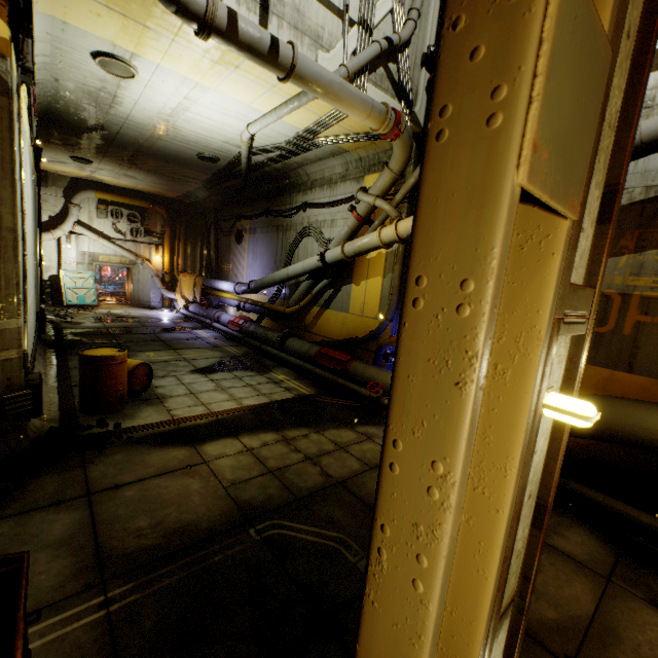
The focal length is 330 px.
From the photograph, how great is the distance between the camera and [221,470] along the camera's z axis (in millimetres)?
5047

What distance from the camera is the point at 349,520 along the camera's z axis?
4270 mm

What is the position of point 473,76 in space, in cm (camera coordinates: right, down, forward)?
(35, -61, 79)

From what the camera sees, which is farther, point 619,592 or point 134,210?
point 134,210

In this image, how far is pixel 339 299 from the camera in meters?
11.7

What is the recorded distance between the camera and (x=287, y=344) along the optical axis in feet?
39.3

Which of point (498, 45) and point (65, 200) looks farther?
point (65, 200)

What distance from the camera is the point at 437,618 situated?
0.93 metres

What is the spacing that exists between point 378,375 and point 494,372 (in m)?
7.68

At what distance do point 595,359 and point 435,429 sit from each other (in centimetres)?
713

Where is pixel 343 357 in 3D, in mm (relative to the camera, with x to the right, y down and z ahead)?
(448, 850, 9891)

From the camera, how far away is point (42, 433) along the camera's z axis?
212 inches

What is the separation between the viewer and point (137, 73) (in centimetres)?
730

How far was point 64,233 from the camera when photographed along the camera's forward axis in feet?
59.1

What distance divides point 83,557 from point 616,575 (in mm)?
5908

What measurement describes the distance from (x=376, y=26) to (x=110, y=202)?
18.5 metres

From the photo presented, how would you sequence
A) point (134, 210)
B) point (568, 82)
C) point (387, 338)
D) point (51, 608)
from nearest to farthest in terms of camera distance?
point (568, 82) → point (51, 608) → point (387, 338) → point (134, 210)

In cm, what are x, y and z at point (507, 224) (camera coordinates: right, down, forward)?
(42, -24, 77)

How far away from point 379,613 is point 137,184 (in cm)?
2241

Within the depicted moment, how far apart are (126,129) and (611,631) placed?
15.2m

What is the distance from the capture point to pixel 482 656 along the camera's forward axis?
1.29m

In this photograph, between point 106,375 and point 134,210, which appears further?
point 134,210

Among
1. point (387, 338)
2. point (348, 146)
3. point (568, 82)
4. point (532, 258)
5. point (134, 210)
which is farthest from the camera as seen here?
point (134, 210)
